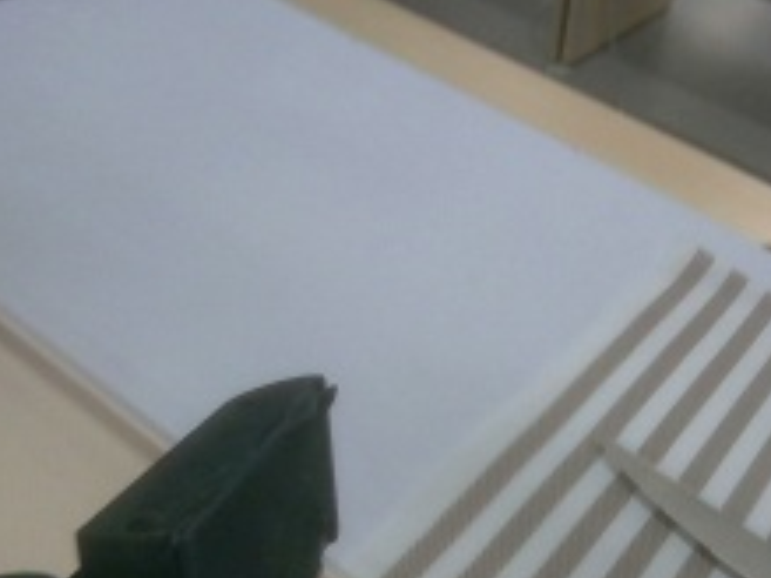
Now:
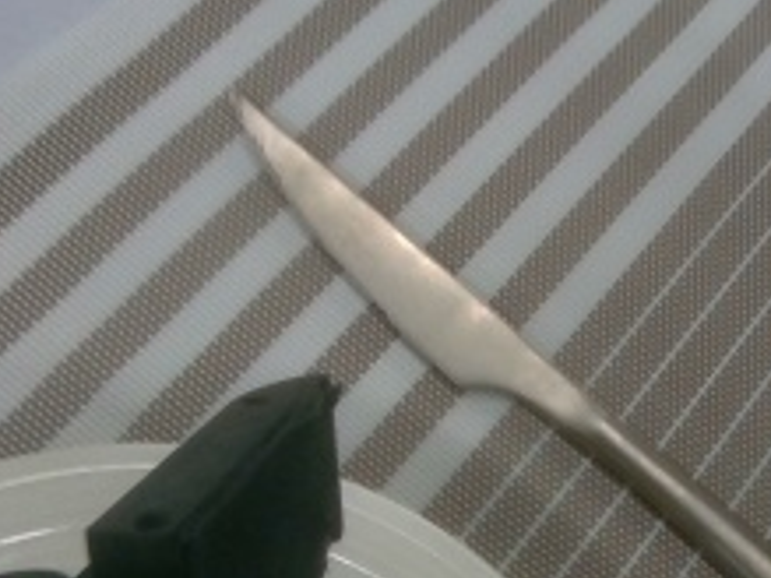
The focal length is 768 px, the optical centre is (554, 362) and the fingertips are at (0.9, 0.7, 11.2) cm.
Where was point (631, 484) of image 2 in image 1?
out of view
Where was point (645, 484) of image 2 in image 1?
out of view
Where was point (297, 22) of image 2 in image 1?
[621, 396]
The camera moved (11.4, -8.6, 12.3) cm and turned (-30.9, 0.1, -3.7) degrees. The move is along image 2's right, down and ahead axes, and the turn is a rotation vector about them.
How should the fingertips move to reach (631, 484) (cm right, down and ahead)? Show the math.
In image 1: out of view, so can't triangulate
Depth ≈ 21.2 cm
Right of the camera = (x − centre x) × depth ÷ focal length = (631 − 554) × 21.2 ÷ 768 = 2.1 cm
Down from the camera = (y − centre y) × depth ÷ focal length = (484 − 362) × 21.2 ÷ 768 = 3.4 cm
From the fingertips = (right, down, depth) − fingertips = (2.1, 3.4, 21.2) − (0.9, 0.7, 11.2) = (1.2, 2.7, 10.0) cm
Would closing now pinch that exact spot? no
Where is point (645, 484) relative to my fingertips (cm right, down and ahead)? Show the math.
In image 1: out of view, so can't triangulate
Depth ≈ 21.2 cm
Right of the camera = (x − centre x) × depth ÷ focal length = (645 − 554) × 21.2 ÷ 768 = 2.5 cm
Down from the camera = (y − centre y) × depth ÷ focal length = (484 − 362) × 21.2 ÷ 768 = 3.4 cm
From the fingertips = (right, down, depth) − fingertips = (2.5, 3.4, 21.2) − (0.9, 0.7, 11.2) = (1.6, 2.7, 10.0) cm
Would closing now pinch that exact spot? no
